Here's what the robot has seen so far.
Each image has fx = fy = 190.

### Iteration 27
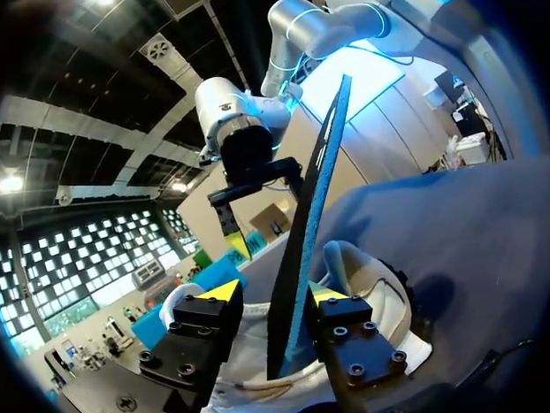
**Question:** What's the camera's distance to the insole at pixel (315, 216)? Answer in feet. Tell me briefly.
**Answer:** Roughly 0.3 ft.


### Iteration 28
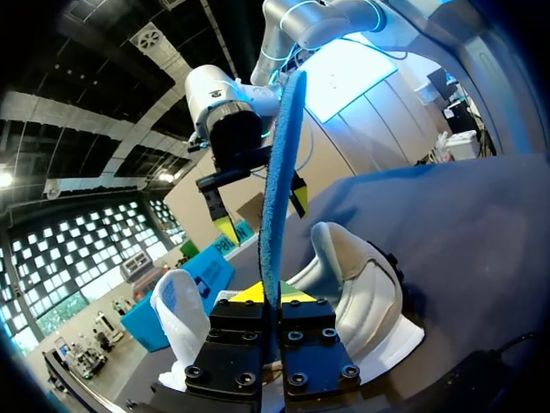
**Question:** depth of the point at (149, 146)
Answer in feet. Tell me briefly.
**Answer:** I'd estimate 19.7 ft.

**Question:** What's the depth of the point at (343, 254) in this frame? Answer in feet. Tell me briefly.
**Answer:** Around 0.3 ft.

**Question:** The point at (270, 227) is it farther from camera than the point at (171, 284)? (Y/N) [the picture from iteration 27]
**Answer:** N.

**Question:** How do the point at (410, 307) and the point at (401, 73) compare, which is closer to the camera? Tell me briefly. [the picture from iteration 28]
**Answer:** the point at (410, 307)


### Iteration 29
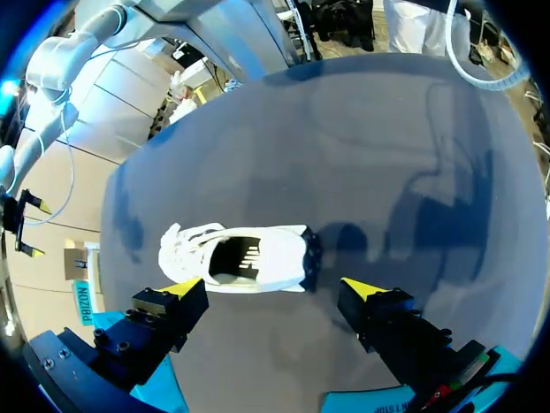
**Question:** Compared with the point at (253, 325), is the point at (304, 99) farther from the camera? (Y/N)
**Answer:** Y.

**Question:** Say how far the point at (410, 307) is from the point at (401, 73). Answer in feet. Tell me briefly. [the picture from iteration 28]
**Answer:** About 9.9 ft.

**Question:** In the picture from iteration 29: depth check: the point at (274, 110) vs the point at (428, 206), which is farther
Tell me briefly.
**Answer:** The more distant is the point at (274, 110).


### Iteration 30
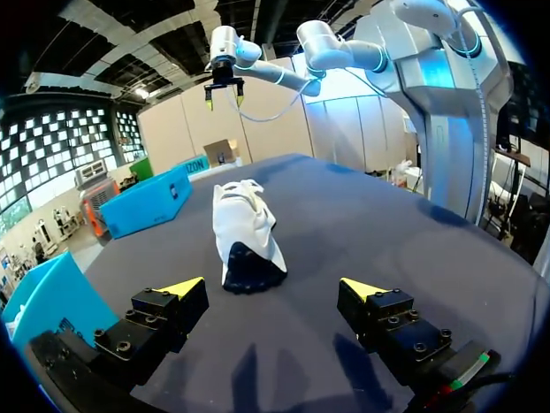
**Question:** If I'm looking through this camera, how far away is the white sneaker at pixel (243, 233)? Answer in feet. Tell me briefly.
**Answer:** Estimated at 0.7 ft.

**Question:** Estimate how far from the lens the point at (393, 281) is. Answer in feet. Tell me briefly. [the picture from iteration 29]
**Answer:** That's 0.6 ft.


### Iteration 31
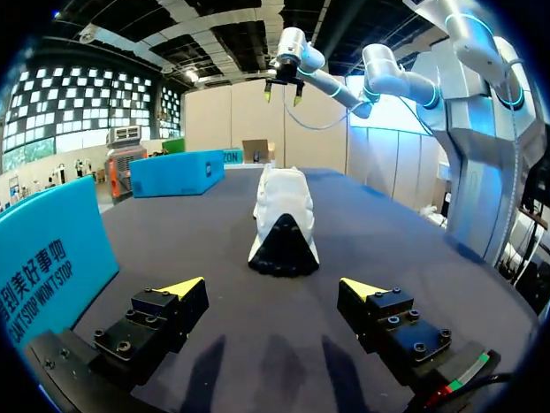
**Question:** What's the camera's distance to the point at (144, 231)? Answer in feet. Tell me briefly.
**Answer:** It's about 1.0 ft away.

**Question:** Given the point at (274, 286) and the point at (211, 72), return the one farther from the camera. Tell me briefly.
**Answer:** That would be the point at (211, 72).

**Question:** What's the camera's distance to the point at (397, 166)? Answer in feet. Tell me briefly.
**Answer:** 7.2 ft from the camera.

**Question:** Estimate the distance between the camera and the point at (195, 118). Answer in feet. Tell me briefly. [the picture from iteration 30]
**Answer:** I'd estimate 7.1 ft.

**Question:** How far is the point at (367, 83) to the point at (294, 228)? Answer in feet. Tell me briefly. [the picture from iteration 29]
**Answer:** Around 1.0 ft, point to point.

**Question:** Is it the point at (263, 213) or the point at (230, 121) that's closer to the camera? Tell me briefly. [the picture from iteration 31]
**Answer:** The point at (263, 213) is closer to the camera.

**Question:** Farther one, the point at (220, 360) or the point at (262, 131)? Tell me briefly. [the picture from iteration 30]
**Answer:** Farther: the point at (262, 131)

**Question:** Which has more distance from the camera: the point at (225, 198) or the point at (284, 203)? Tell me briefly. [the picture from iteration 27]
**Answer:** The point at (284, 203), it's more distant.

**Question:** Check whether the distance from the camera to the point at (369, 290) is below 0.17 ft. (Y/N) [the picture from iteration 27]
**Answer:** N.

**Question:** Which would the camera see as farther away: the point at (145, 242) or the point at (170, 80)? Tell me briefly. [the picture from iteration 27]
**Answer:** It's the point at (145, 242).

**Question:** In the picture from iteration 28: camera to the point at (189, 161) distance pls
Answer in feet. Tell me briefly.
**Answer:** About 24.2 ft.

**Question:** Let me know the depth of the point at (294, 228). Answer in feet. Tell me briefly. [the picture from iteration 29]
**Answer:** Maybe 0.8 ft.

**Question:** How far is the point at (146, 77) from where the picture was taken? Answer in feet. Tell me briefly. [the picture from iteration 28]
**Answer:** Roughly 12.0 ft.

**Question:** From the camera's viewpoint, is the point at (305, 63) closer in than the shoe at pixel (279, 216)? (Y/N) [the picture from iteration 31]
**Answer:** N.

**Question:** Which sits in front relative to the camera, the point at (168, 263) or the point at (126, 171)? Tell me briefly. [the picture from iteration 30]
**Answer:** Going with the point at (168, 263).

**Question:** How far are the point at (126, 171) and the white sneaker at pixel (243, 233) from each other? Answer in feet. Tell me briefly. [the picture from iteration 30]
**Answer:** Approximately 20.7 ft.

